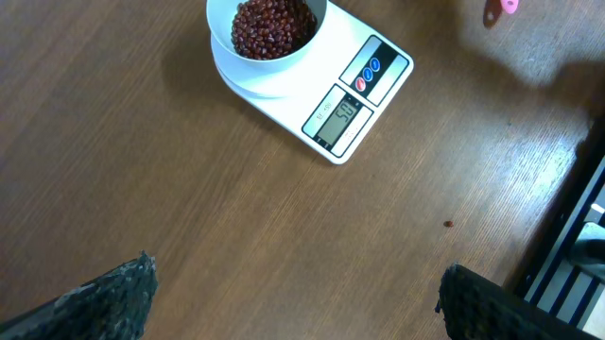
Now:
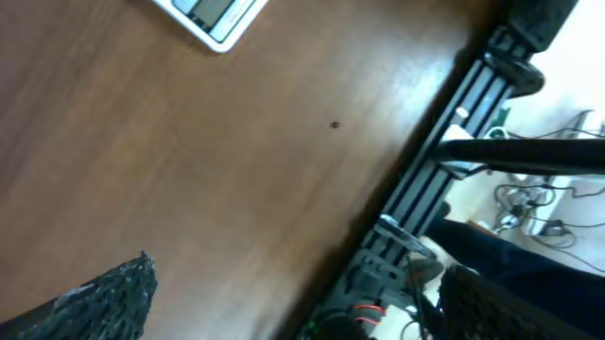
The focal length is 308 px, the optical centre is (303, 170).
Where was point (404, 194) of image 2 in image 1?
[537, 300]
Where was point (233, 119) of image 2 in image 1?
[350, 221]
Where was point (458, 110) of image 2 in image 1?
[592, 206]
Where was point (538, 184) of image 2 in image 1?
out of view
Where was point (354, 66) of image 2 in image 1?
[464, 166]
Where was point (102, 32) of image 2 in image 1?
[247, 155]
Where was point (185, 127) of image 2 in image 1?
[308, 228]
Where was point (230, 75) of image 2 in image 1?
[346, 182]
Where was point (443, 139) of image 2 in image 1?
[580, 238]
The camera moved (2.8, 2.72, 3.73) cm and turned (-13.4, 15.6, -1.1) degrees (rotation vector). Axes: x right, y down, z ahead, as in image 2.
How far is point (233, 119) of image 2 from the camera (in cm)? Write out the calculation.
In image 1: (350, 221)
Lens distortion: small
With the camera's turn undone = (350, 221) rotated by (13.4, -15.6, 1.1) degrees = (265, 148)
Parallax in x = 265 − 233 = 32 px
Pixels from centre = 265 − 303 = -38 px
Depth = (focal length × move right − pixels from centre × move ahead) ÷ parallax = (308 × 2.8 − (-38) × 3.73) ÷ 32 = (862.4 − (-141.74)) ÷ 32 = 1004.14 ÷ 32 = 31.4 cm
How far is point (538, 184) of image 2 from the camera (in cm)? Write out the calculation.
In image 1: out of view, so can't triangulate
Depth ≈ 134.7 cm
